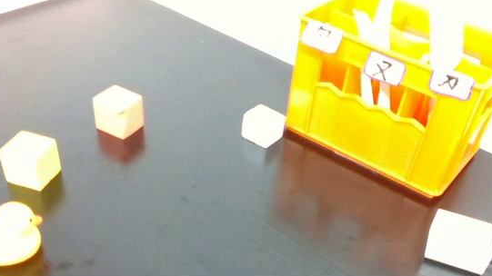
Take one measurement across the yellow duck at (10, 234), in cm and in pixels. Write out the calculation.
True size ≈ 5.1 cm
Opposite edges: (10, 202), (10, 266)
Apparent size = 266 − 202 = 64 px
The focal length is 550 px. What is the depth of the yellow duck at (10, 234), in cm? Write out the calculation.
Depth = focal length × true size ÷ apparent size = 550 × 5.1 ÷ 64 = 43.8 cm
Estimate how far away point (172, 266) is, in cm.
46.3
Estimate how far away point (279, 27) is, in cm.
77.2
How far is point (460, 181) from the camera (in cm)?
60.8
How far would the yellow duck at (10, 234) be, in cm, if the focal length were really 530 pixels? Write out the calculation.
Depth = focal length × true size ÷ apparent size = 530 × 5.1 ÷ 64 = 42.2 cm
